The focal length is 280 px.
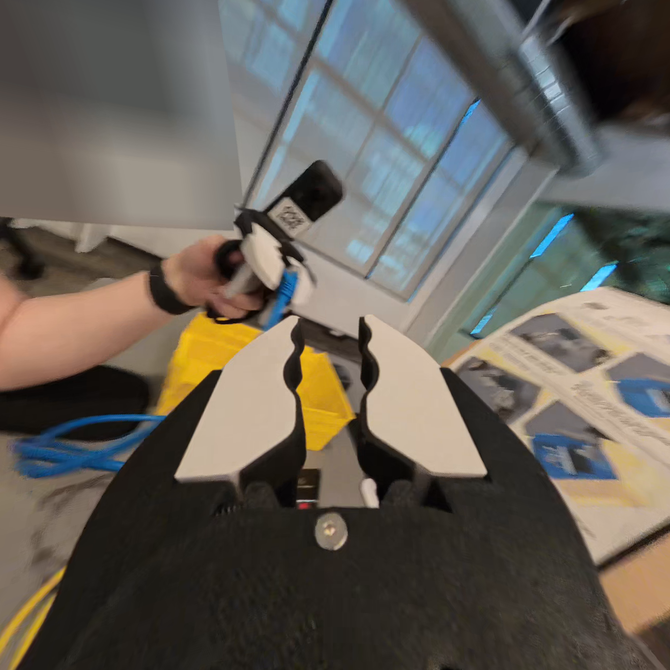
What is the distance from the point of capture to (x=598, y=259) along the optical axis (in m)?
4.316

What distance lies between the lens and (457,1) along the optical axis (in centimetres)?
183.0

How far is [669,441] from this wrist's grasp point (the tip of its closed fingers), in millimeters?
389

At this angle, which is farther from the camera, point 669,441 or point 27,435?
point 27,435

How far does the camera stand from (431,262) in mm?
3547

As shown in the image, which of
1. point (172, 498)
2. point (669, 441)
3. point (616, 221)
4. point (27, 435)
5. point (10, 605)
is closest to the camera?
point (172, 498)

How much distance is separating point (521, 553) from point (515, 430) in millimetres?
396

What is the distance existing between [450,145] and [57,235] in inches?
141.69

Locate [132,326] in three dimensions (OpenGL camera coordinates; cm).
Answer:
(-24.1, 1.0, -33.5)

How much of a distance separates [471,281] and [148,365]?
133.46 inches

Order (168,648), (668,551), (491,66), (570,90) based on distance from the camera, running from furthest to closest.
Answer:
1. (491,66)
2. (570,90)
3. (668,551)
4. (168,648)

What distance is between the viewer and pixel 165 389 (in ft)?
1.332

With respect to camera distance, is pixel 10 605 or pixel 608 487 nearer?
pixel 10 605

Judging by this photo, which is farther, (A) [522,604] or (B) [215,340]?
(B) [215,340]

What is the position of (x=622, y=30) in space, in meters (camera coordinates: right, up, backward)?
(2.230, 2.368, -2.184)

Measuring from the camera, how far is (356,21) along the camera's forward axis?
7.376ft

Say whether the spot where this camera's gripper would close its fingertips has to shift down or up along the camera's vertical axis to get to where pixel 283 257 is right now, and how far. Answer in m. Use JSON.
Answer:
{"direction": "up", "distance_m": 0.070}

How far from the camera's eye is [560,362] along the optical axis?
395 mm

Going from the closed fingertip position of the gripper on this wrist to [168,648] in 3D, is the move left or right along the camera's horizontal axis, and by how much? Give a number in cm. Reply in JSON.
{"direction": "left", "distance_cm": 2.1}

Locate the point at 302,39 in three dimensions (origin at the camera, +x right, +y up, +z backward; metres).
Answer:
(-0.261, 2.336, -2.223)

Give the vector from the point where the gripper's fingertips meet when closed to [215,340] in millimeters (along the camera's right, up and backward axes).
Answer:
(-236, -18, -414)

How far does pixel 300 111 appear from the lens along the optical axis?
8.027 feet

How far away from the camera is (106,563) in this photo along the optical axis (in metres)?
0.049

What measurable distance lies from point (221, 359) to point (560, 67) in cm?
315.8

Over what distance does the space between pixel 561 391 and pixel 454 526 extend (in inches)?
16.73

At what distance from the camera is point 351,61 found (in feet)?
7.777

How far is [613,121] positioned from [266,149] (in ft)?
10.630
